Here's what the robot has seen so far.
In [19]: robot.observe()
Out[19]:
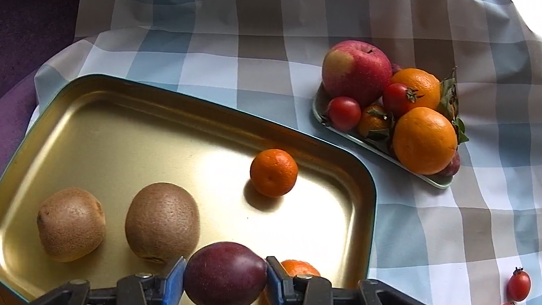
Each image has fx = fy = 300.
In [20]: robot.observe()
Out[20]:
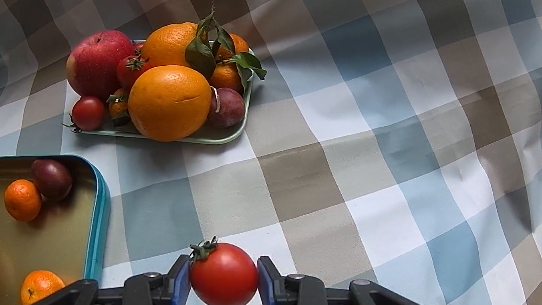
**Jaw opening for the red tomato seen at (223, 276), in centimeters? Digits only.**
3.1

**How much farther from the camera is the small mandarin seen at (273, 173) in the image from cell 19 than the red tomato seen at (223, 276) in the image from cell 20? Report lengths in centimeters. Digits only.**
9.7

